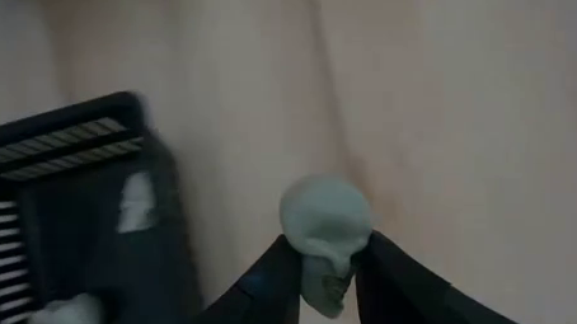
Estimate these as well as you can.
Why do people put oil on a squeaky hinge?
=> Oil reduces the friction between the moving metal parts, so they turn smoothly and quietly.
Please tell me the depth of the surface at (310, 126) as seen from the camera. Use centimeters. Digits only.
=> 19.5
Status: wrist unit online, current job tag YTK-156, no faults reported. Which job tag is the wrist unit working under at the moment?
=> YTK-156
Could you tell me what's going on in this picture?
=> A gripper with two dark fingers is holding a small, pale, rounded object above a light wood-like surface. To the left is a dark container with slatted sides and some whitish things in it. The picture is dim and a bit blurry.
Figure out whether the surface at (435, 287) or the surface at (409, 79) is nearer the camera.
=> surface at (435, 287)
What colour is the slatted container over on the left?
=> Black or very dark
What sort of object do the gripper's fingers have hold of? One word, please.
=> Trinket
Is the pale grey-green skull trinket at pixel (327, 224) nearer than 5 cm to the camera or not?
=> nope
